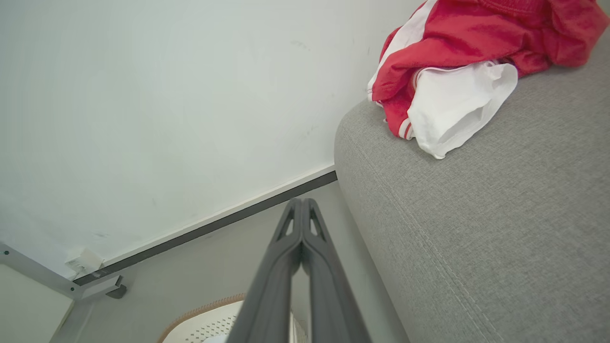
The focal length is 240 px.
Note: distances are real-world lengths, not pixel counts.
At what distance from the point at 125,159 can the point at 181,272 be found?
0.41 meters

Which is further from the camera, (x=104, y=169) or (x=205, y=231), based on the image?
(x=205, y=231)

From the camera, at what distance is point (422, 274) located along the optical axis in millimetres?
202

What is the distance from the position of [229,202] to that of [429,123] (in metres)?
0.72

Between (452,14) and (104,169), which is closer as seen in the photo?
(452,14)

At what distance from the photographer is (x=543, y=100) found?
209 millimetres

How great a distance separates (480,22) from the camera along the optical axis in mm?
238

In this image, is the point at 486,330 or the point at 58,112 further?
the point at 58,112

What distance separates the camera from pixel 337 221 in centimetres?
69.7

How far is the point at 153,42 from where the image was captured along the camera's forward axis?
521mm

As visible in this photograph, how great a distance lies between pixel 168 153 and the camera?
687 mm

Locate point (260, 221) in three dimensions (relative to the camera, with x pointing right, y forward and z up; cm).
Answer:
(-15.5, 83.5, -11.2)

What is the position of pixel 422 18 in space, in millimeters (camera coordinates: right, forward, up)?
(161, 298, 231)

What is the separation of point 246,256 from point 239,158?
0.31 metres

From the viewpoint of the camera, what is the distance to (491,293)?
0.15 metres

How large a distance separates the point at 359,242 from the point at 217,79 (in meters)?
0.56

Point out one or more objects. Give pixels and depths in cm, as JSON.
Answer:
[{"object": "clothing", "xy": [453, 48], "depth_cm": 25.8}, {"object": "seat", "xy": [476, 238], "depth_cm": 17.6}, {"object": "basket", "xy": [205, 323], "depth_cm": 48.8}]

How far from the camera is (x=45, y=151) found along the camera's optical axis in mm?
631
